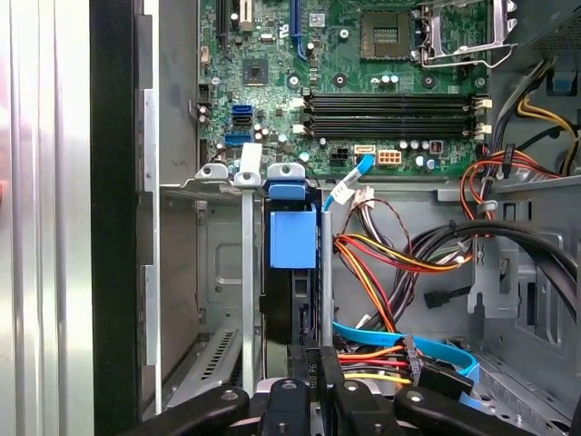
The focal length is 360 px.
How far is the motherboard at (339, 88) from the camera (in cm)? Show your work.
Actual size ≈ 24.3 cm
Edge pixels: (199, 88), (486, 88)
Apparent size = 486 - 199 = 287 px
Depth = focal length × actual size / apparent size = 360 × 24.3 / 287 = 30.5 cm
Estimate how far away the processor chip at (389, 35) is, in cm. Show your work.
Actual size ≈ 4.1 cm
Edge pixels: (361, 35), (409, 35)
Apparent size = 409 - 361 = 48 px
Depth = focal length × actual size / apparent size = 360 × 4.1 / 48 = 30.7 cm
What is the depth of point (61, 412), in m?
0.331
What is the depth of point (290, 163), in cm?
16.4
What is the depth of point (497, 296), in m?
0.265
